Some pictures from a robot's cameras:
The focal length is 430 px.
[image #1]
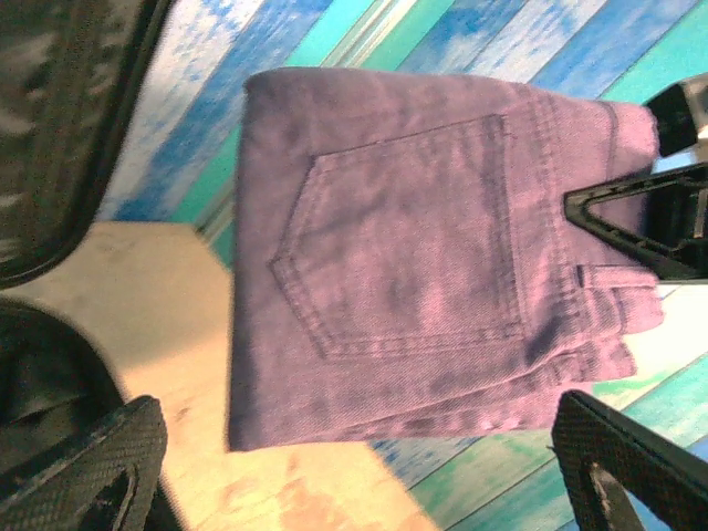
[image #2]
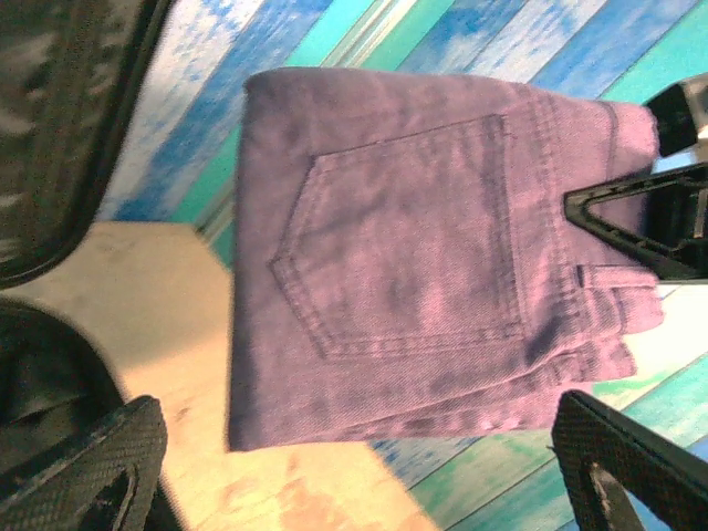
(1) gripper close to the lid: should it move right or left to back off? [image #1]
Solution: Right.
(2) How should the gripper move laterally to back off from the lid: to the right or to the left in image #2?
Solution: Right.
